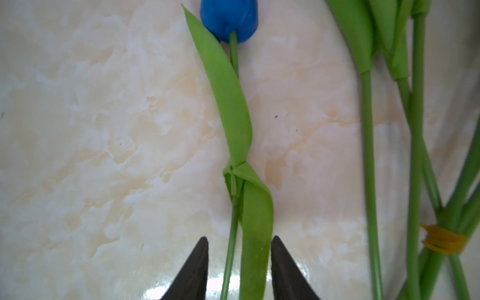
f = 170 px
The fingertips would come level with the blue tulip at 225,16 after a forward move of 5 cm.
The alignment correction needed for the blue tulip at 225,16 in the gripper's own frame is 1 cm to the left and 11 cm up.
